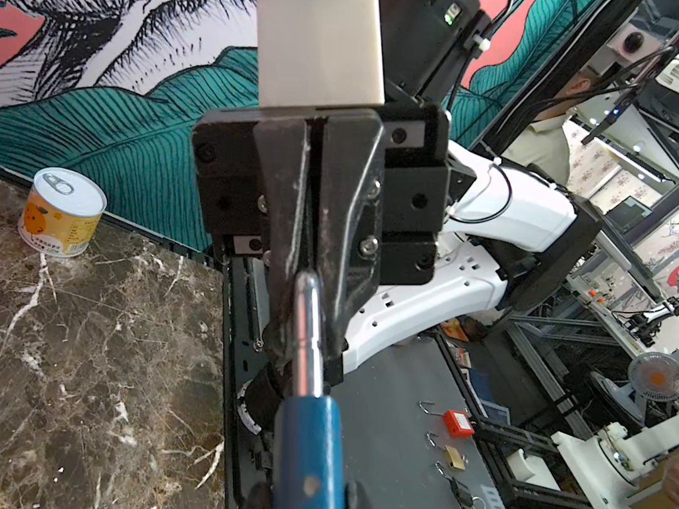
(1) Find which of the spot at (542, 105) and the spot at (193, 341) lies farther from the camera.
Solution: the spot at (542, 105)
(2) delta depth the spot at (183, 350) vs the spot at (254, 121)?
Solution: about 338 millimeters
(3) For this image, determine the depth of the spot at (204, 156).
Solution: about 161 millimeters
